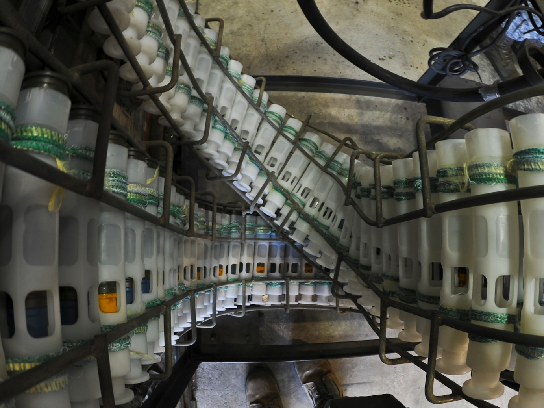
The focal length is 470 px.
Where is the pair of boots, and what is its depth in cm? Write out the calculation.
Location: (271, 394)
Edge pixels: (248, 406), (337, 377)
Span in pixels = √((337 − 248)² + (406 − 377)²) = 94 px
Physical span ≈ 31.4 cm
Distance = focal length × physical span / span in pixels = 470 × 31.4 / 94 = 157.0 cm
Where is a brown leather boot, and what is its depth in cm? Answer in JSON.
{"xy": [265, 401], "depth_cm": 156.5}
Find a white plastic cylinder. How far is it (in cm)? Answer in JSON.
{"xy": [34, 275], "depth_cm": 47.8}
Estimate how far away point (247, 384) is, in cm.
160.9
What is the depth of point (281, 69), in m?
1.509
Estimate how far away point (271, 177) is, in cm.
105.3
